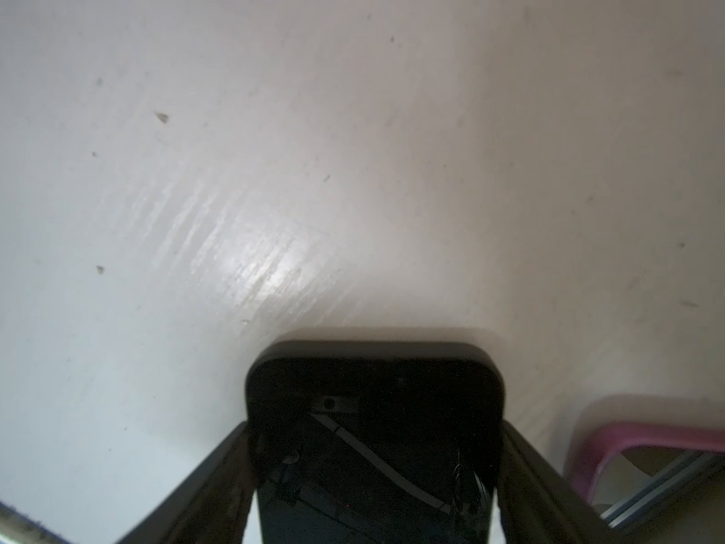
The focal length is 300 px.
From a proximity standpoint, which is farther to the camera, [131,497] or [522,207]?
[131,497]

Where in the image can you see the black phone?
(376, 391)

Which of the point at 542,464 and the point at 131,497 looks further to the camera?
the point at 131,497

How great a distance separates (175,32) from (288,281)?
0.060m

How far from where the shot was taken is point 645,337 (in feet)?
0.284

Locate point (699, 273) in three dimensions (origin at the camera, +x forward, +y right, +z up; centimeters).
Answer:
(8.2, 9.3, 0.0)

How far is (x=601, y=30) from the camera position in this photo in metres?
0.069

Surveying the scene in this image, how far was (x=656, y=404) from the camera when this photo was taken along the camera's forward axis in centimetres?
9.1

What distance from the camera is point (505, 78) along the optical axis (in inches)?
2.84

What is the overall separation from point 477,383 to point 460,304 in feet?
0.066

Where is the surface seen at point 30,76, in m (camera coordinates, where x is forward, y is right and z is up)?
(0.073, -0.078, 0.043)

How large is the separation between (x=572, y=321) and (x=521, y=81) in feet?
0.201

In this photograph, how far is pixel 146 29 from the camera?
0.230 feet

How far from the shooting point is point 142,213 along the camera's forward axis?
80mm

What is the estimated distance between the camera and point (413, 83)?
7.3 cm

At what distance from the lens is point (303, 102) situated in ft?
0.242

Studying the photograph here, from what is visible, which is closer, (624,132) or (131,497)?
(624,132)
